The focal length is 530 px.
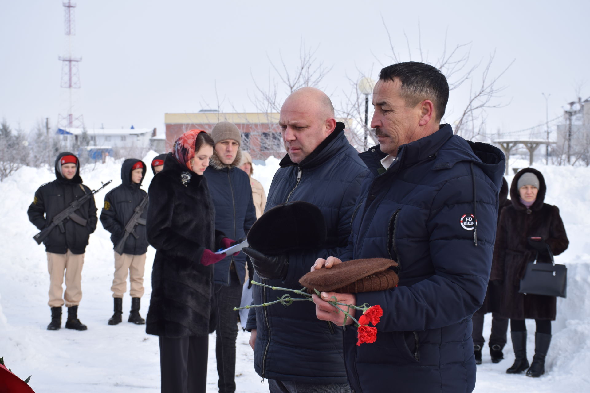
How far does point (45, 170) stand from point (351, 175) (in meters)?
16.6

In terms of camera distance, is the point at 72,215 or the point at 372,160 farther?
the point at 72,215

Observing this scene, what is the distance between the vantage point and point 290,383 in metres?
2.81

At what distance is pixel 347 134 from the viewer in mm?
13148

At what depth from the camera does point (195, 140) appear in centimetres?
413

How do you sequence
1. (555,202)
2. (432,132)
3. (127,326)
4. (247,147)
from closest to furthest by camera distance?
(432,132) → (127,326) → (555,202) → (247,147)

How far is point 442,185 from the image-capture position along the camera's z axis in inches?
73.6

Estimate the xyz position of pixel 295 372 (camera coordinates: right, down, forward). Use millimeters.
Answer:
(1, 909, 2748)

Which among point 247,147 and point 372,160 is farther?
point 247,147

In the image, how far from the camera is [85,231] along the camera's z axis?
25.9 ft

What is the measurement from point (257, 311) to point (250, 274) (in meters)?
2.58

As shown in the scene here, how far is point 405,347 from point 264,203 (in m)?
6.09

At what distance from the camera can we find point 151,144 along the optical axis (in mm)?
71250

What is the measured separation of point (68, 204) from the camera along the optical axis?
7.88 meters

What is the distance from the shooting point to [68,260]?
784 centimetres

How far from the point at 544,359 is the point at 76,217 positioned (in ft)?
21.4

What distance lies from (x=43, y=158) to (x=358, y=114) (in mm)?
29989

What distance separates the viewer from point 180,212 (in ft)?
13.4

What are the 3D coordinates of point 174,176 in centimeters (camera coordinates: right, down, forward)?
(-92, -15, 408)

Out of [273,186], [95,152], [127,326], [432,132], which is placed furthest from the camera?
[95,152]

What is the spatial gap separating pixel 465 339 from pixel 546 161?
1290 inches

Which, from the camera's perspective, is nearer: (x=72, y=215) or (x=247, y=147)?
(x=72, y=215)

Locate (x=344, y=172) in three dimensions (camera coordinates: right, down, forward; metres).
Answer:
(0.27, -0.13, 2.90)
